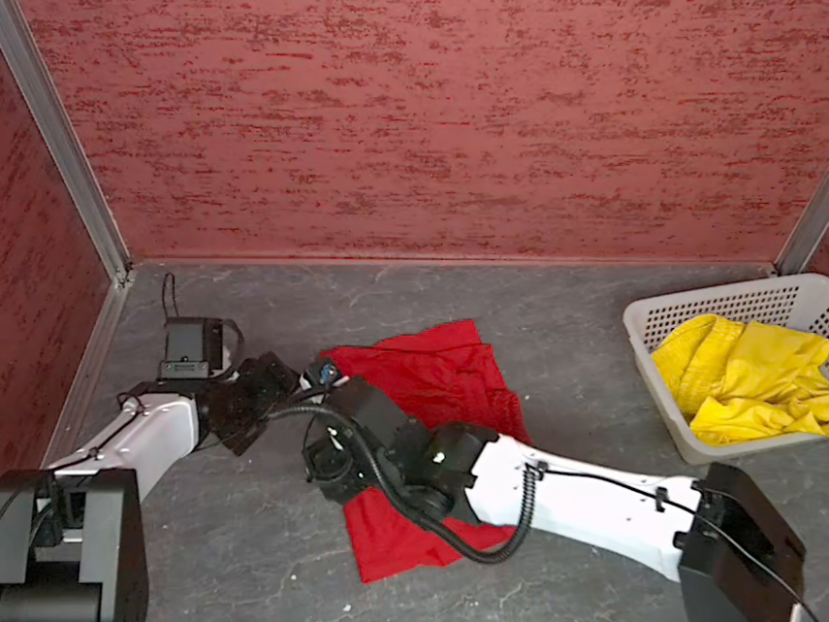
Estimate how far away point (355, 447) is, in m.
0.643
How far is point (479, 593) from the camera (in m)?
0.877
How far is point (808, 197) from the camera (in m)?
1.172
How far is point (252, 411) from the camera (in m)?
0.859
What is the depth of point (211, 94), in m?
1.017
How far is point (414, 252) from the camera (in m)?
1.264
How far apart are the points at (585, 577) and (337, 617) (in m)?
0.314
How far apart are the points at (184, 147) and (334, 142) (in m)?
0.235
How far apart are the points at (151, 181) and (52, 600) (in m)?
0.824
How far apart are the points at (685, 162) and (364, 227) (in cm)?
53.7
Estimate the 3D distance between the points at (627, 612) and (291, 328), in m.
0.653
